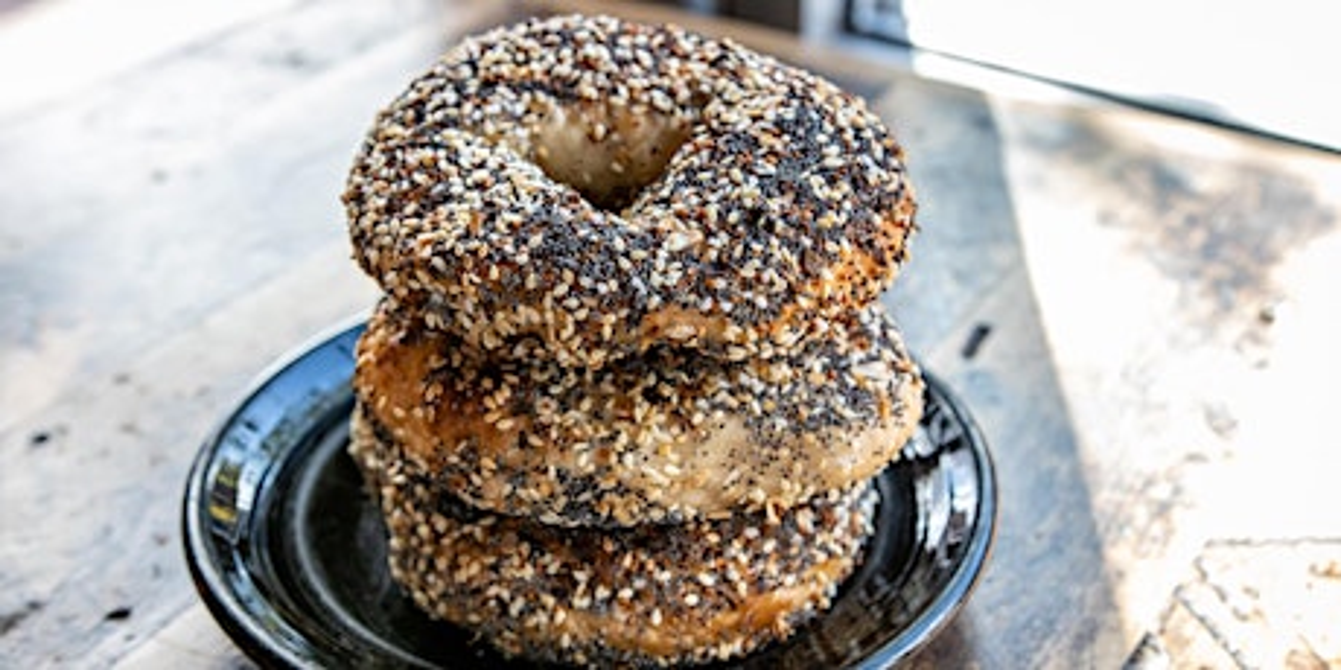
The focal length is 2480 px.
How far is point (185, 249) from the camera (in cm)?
68.7
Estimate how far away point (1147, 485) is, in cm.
58.4
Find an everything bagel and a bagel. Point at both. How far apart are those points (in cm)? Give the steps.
Everything bagel: at (639, 423), depth ≈ 48.2 cm
Bagel: at (625, 193), depth ≈ 52.4 cm
Gap across the image ≈ 4.7 cm
Depth gap = 52.4 − 48.2 = 4.2 cm
Distance = √(gap across the image² + depth gap²) = √(4.7² + 4.2²) = 6.3 cm
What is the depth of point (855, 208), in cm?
48.8
